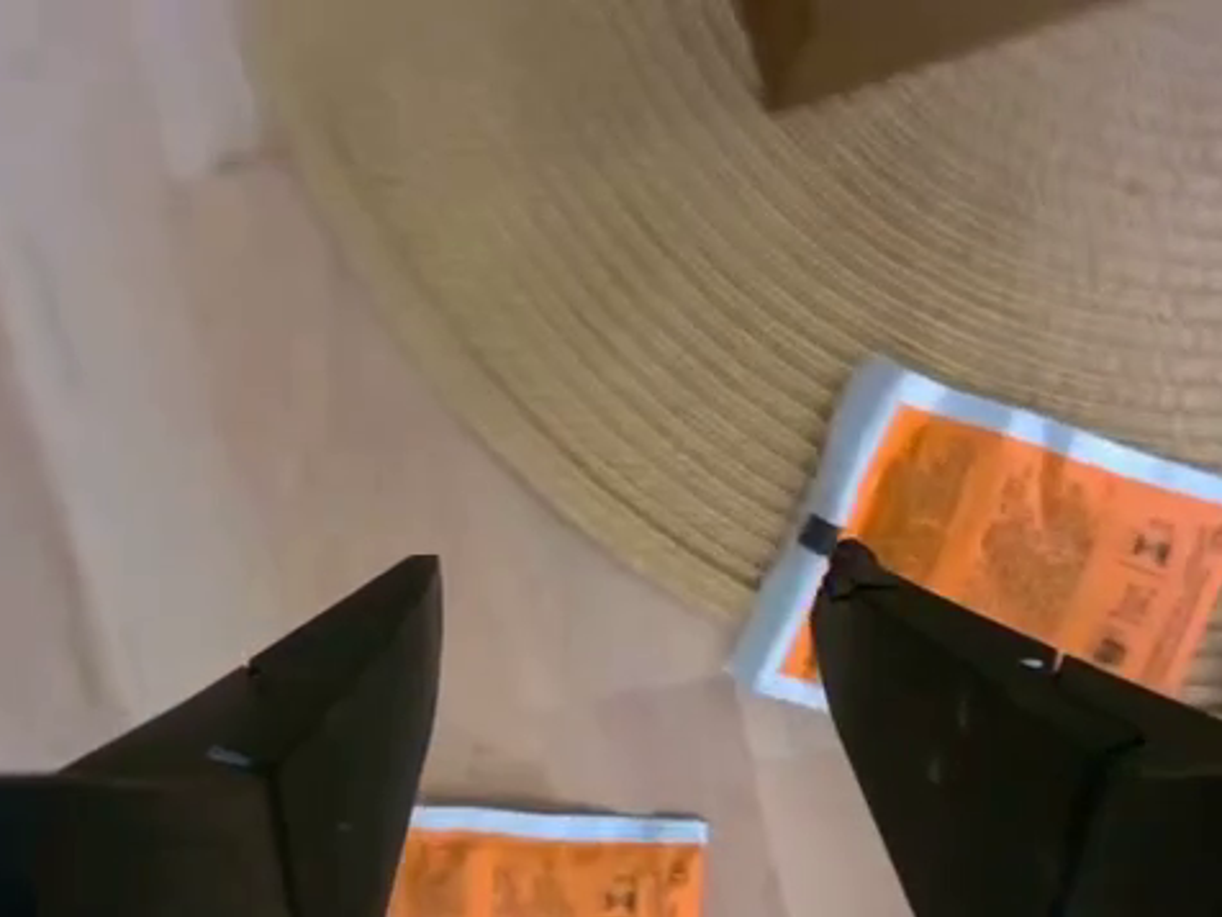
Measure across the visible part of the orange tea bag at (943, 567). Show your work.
True size ≈ 7.5 cm
Edges: (801, 518), (1191, 653)
Apparent size = √((1191 - 801)² + (653 - 518)²) = 413 px
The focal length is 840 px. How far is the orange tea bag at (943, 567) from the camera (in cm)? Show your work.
Depth = focal length · true size / apparent size = 840 · 7.5 / 413 = 15.3 cm
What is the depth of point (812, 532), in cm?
15.9
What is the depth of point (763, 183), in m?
0.153
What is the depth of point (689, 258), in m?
0.156
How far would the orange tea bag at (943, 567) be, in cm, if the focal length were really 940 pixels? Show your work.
Depth = focal length · true size / apparent size = 940 · 7.5 / 413 = 17.1 cm
